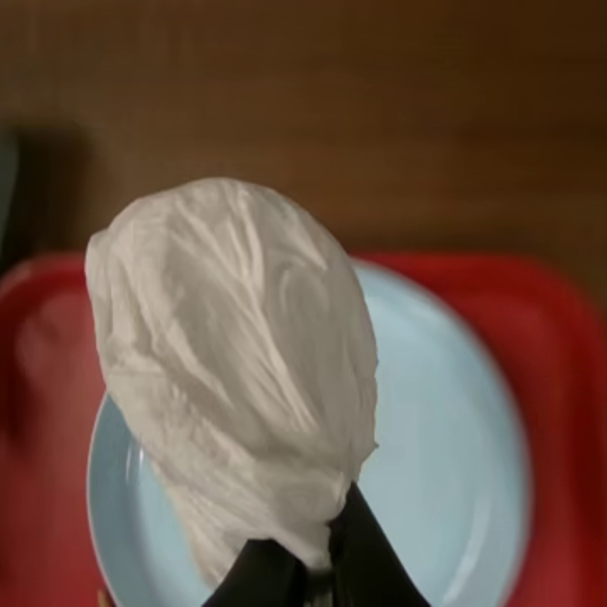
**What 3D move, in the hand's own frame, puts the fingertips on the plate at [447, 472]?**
5.1 cm to the right / 8.0 cm down / 9.8 cm forward

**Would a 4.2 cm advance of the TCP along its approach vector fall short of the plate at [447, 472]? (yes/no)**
yes

